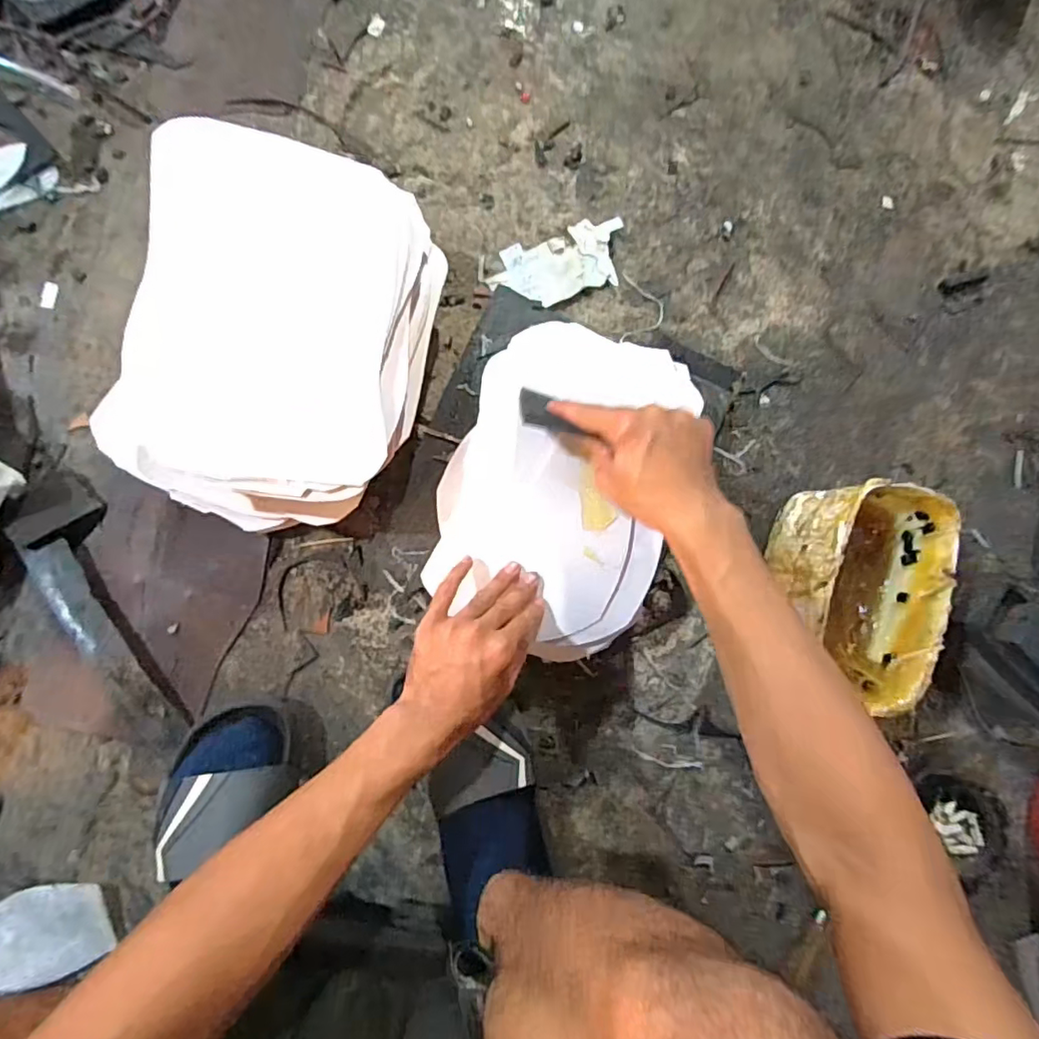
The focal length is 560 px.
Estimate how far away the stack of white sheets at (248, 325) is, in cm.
49.0
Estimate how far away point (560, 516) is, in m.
0.502
